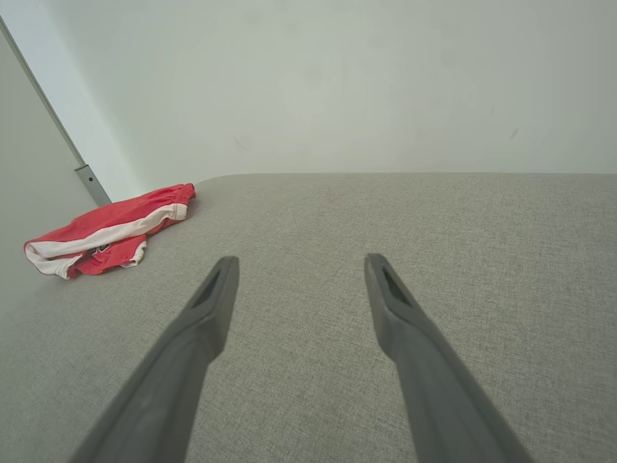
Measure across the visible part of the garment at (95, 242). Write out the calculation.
Physical span ~ 20.9 cm
Edges: (31, 262), (186, 215)
Apparent span = sqrt((186 - 31)**2 + (262 - 215)**2) = 162 px
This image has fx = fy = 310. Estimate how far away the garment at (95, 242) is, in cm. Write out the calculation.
Depth = focal length * physical span / apparent span = 310 * 20.9 / 162 = 40.0 cm
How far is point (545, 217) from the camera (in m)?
0.258
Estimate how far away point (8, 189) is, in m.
0.832
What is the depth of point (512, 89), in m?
0.436
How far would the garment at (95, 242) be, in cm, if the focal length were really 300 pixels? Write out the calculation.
Depth = focal length * physical span / apparent span = 300 * 20.9 / 162 = 38.7 cm
